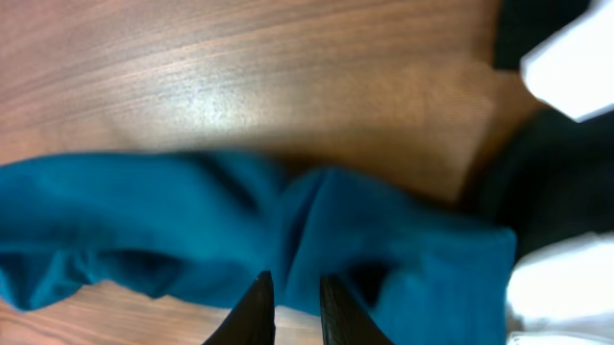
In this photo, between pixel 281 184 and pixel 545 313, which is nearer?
pixel 545 313

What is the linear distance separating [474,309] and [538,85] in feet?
0.53

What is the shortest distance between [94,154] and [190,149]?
14.7cm

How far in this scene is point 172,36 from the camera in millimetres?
313

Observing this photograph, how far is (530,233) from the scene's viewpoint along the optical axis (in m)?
0.21

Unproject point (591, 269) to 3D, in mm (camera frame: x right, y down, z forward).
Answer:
(177, 60, 194)

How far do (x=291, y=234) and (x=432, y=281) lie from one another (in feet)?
0.41

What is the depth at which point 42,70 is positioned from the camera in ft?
1.27

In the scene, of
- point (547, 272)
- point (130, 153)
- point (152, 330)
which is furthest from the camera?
point (152, 330)

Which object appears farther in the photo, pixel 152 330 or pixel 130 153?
pixel 152 330

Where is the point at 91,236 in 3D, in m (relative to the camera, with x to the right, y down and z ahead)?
(-0.272, 0.081, 0.387)

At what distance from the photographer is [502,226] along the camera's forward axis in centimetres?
22.3

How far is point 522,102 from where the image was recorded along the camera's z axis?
8.92 inches

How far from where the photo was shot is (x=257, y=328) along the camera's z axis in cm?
6.5

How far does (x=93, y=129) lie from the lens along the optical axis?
0.38 meters

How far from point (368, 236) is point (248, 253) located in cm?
13.2

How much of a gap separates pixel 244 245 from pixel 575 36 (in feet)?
0.97

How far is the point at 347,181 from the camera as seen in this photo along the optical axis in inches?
10.62

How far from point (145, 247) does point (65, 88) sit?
0.725 feet

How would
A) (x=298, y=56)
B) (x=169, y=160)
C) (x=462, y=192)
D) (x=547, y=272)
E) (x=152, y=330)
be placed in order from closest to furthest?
(x=547, y=272) < (x=462, y=192) < (x=298, y=56) < (x=169, y=160) < (x=152, y=330)

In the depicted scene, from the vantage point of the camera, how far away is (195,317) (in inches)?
15.17

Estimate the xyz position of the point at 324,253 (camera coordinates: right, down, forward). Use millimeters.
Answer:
(15, 69, 266)
